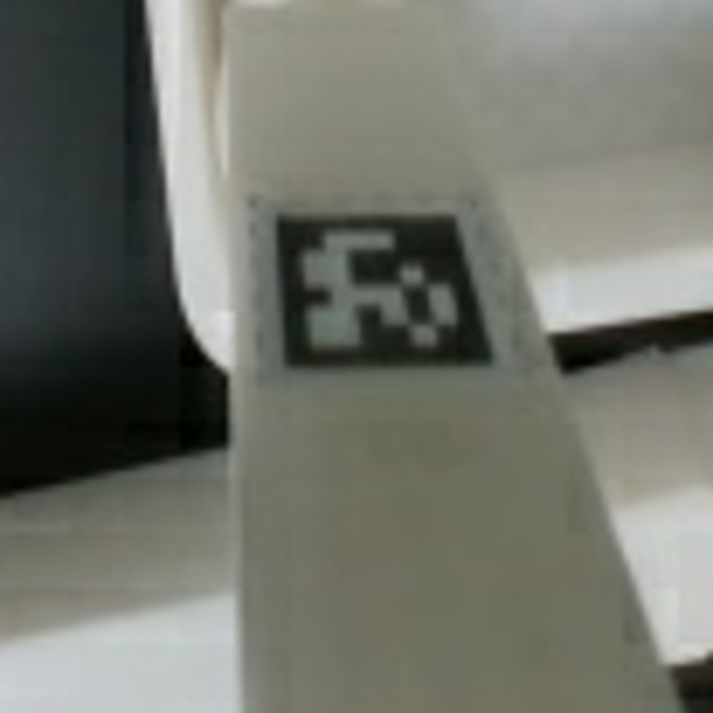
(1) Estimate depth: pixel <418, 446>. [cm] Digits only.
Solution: 9.6
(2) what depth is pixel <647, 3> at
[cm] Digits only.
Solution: 19.8
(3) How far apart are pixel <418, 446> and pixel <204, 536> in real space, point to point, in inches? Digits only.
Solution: 4.6
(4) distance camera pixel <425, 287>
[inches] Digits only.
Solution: 4.4
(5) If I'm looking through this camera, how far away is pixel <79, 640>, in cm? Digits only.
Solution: 19.8
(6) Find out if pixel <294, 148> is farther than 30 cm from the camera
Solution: no
